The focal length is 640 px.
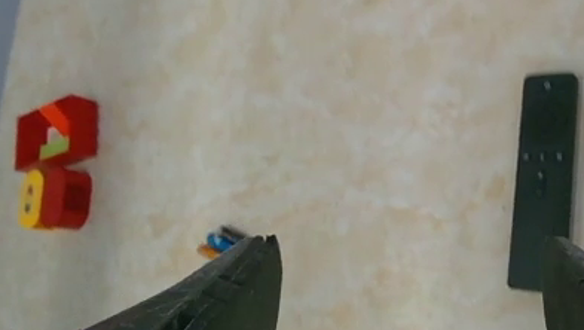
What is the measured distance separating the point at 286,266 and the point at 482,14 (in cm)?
26.3

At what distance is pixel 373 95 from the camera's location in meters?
0.53

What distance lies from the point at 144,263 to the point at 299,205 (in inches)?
7.65

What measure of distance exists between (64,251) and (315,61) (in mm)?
366

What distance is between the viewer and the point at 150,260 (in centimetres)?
66.2

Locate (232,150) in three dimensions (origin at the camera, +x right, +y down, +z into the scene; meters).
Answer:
(-0.052, -0.013, 0.620)

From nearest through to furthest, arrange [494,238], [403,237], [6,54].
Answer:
1. [494,238]
2. [403,237]
3. [6,54]

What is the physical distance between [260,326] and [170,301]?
32mm

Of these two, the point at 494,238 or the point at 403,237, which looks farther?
the point at 403,237

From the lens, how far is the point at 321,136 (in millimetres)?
556

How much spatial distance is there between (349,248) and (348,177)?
5.8cm

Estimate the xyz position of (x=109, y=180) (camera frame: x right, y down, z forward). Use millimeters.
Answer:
(-187, 16, 727)

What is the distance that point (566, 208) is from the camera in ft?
1.31

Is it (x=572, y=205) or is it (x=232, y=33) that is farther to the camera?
(x=232, y=33)

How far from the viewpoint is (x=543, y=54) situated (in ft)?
1.44

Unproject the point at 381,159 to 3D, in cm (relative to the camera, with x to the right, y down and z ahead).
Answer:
(7.2, -0.4, 51.3)

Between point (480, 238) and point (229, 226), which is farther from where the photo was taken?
point (229, 226)

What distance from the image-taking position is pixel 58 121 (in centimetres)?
75.6

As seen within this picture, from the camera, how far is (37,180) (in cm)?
74.8

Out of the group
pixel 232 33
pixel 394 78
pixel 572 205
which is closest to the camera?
pixel 572 205

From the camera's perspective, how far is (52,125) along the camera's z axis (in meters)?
0.77

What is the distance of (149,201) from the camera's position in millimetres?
680

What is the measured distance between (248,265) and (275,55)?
0.50 metres
